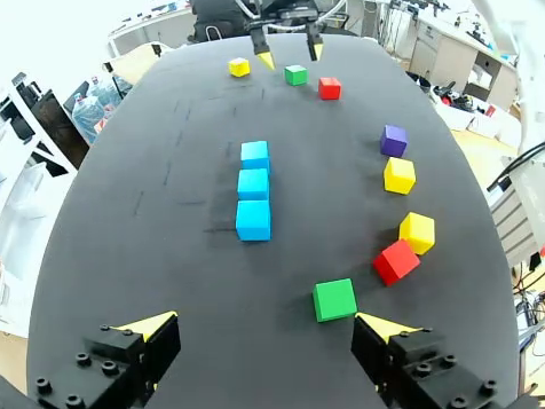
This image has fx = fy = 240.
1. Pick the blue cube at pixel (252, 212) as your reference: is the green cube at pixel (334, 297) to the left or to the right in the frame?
Right
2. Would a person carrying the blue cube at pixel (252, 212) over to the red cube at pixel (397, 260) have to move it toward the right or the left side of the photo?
Right
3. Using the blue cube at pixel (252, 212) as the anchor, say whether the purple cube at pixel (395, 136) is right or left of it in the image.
Right
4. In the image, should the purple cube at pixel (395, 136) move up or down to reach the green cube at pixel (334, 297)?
Down
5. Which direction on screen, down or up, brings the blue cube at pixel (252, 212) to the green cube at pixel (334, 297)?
Down
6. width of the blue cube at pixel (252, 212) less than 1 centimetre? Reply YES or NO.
NO
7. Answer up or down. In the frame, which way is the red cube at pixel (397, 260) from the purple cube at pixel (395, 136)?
Down
